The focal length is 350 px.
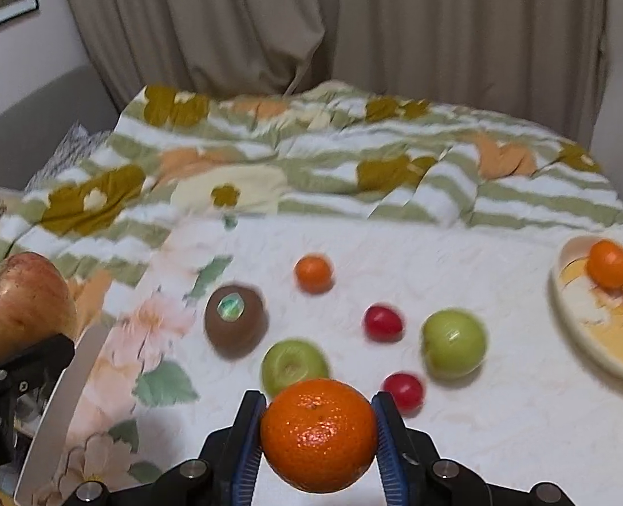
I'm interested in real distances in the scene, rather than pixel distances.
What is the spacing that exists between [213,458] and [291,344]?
0.174 metres

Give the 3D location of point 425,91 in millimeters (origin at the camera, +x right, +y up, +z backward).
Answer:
(463, 690, -1308)

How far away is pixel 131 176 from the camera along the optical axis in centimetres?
90.4

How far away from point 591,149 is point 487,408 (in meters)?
1.414

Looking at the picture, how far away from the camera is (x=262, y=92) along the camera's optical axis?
53.19 inches

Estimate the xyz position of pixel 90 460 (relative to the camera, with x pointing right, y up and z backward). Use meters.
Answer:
(-0.199, -0.172, -0.224)

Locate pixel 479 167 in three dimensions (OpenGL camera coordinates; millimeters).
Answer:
(419, 230, -804)

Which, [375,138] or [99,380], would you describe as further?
[375,138]

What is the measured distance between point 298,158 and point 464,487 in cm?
91.6

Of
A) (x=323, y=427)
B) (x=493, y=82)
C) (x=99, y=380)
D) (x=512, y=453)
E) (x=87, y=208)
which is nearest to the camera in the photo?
(x=323, y=427)

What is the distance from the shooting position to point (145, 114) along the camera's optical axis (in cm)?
102.1

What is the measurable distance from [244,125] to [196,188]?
0.329m

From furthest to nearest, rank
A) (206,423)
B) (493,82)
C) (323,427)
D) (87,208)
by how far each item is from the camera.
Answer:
1. (493,82)
2. (87,208)
3. (206,423)
4. (323,427)

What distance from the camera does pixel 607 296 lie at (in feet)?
0.953

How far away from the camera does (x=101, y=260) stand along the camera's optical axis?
0.725 meters

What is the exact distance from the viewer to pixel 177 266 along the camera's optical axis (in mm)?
392

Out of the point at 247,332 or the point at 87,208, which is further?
the point at 87,208

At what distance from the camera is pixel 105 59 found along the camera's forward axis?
123.6 cm

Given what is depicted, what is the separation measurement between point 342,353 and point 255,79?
1314mm

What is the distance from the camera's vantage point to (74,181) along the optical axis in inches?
34.47

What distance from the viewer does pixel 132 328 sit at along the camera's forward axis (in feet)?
1.079

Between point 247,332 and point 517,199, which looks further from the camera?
point 517,199

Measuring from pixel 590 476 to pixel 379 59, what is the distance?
4.821 ft
